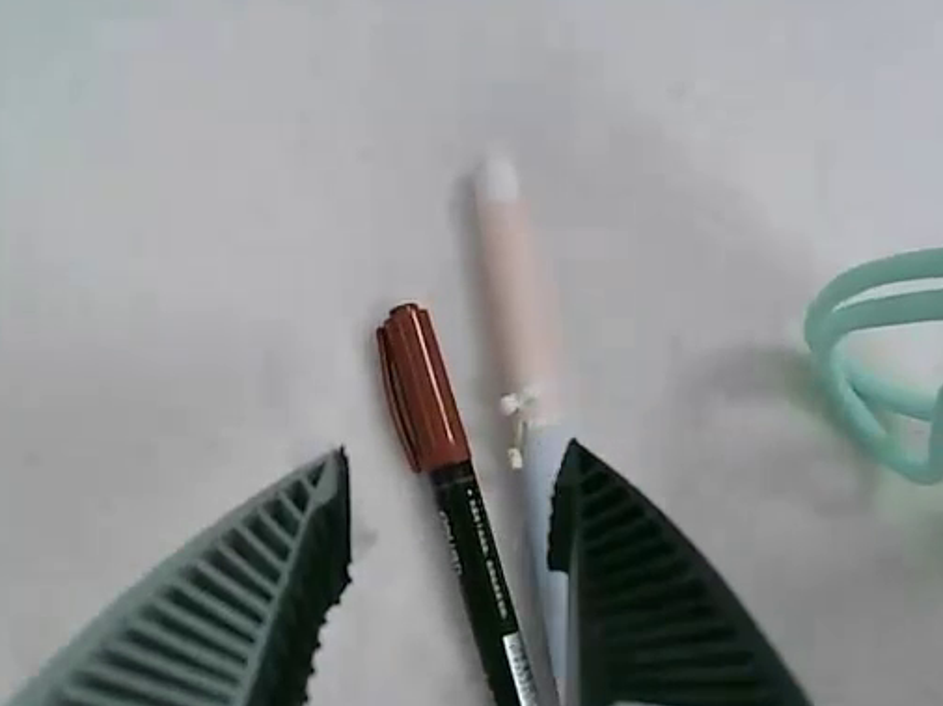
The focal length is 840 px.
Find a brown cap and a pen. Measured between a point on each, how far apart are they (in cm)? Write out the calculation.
Brown cap: pixel (420, 393), depth: about 20.7 cm
Pen: pixel (519, 304), depth: about 22.2 cm
Offset in the image plane: about 3.5 cm
Depth offset = 22.2 - 20.7 = 1.5 cm
Straight-line distance = sqrt(offset in the image plane^2 + depth offset^2) = sqrt(3.5^2 + 1.5^2) = 3.8 cm
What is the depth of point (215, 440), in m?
0.211
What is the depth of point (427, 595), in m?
0.203
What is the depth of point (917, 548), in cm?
20.8
